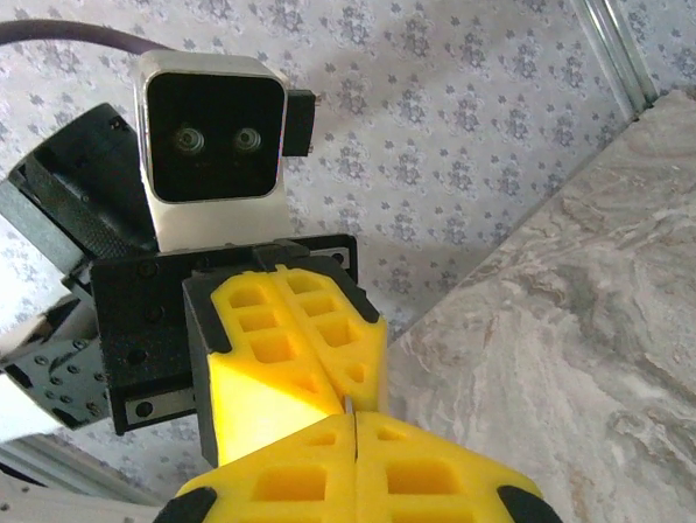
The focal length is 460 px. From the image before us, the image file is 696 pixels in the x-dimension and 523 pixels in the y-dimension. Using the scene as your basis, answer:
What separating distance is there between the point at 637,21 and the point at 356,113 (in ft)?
1.379

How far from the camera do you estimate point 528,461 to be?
0.411 meters

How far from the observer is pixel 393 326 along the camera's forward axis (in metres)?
0.743

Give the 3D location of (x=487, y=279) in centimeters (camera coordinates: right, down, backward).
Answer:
(19.4, 2.5, -62.9)

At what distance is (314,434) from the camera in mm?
81

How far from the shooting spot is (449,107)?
0.653 metres

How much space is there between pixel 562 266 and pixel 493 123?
0.824ft

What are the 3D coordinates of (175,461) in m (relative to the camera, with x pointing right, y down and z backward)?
(-0.275, 0.319, -0.722)

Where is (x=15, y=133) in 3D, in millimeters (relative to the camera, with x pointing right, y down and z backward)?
(-389, -149, -531)

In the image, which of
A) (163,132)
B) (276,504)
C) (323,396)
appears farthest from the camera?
(163,132)

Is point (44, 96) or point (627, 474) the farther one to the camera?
point (44, 96)

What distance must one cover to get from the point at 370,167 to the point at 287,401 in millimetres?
575

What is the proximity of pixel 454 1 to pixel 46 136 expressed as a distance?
545 mm

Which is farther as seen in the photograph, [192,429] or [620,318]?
[192,429]

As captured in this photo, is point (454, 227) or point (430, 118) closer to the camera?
point (430, 118)

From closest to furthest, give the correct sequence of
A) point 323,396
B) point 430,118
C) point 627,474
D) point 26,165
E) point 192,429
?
point 323,396, point 26,165, point 627,474, point 430,118, point 192,429

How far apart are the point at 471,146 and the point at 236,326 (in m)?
0.629

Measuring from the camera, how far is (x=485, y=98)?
2.174 feet

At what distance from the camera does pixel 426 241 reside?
71.0 centimetres

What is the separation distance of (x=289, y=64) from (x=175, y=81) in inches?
19.35

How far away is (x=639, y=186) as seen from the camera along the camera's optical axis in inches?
22.09

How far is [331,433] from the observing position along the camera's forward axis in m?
0.082

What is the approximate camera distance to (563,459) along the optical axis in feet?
1.288
